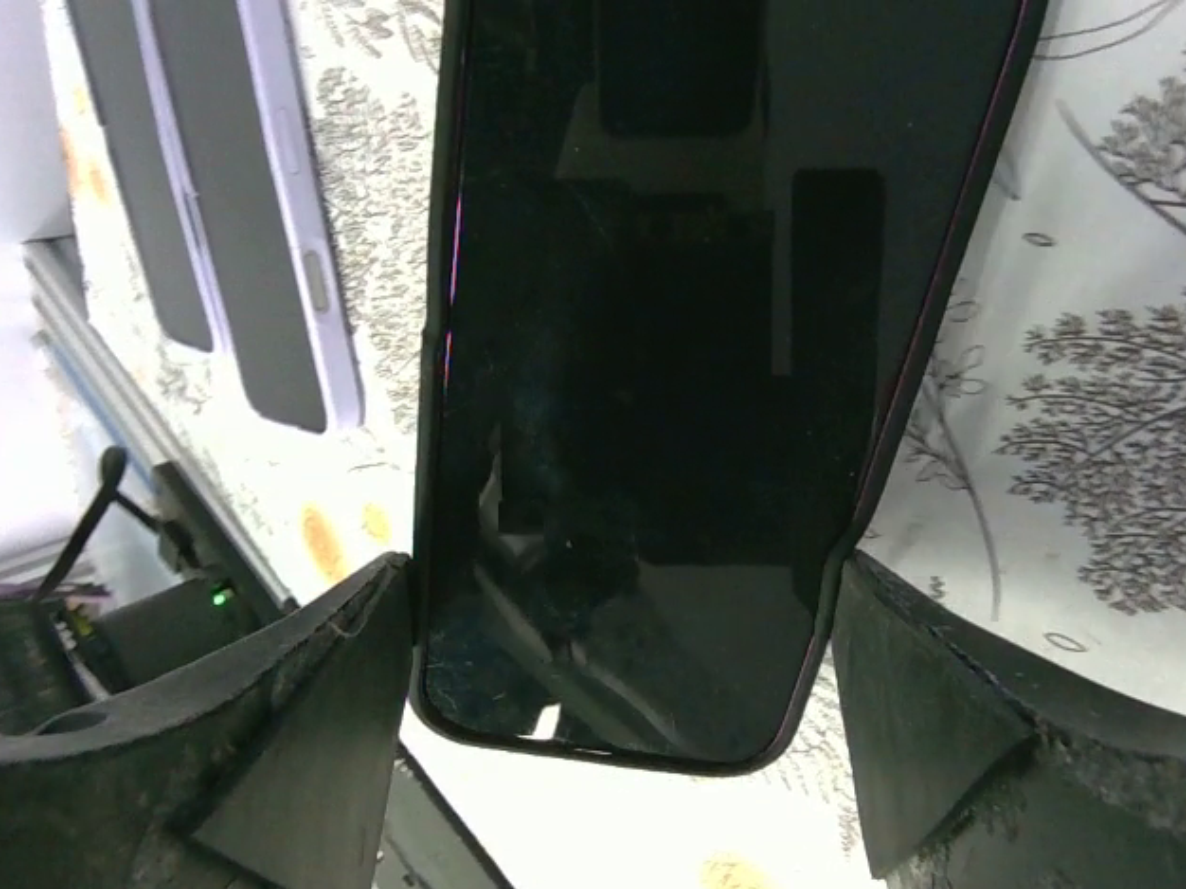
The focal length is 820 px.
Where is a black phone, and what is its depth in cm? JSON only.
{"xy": [717, 160], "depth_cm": 11.5}
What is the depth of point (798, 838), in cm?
19.2
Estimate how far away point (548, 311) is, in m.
0.123
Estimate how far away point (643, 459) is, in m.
0.131
